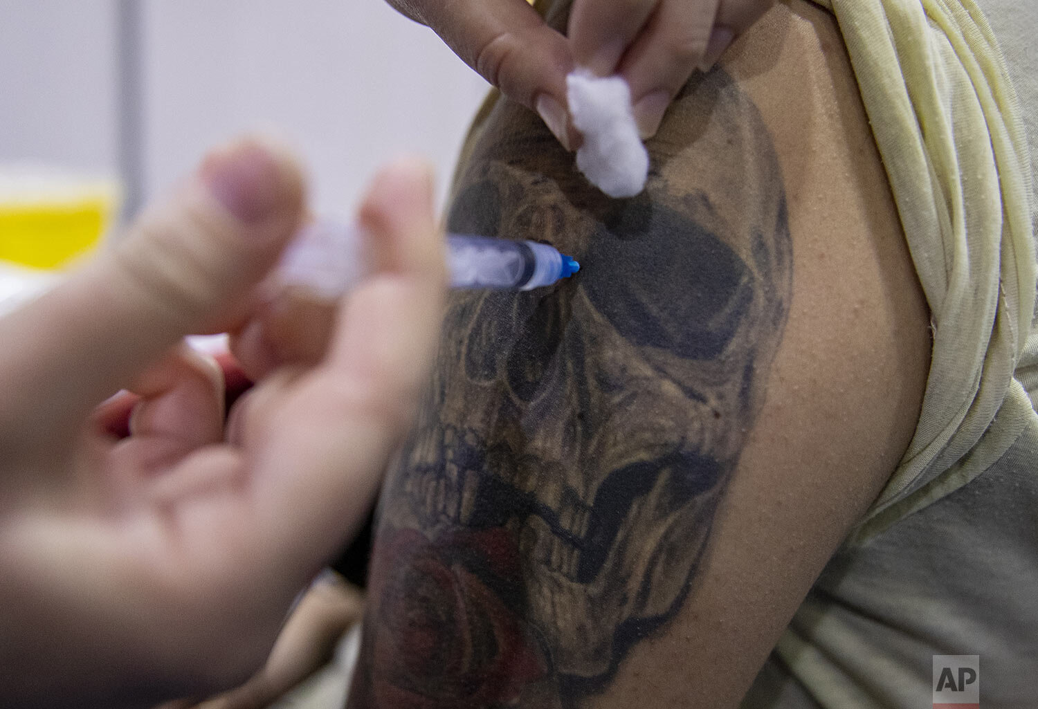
object width the syringe at [464, 256] (mm):
11
the syringe at [464, 256] observed depth (mm):
198
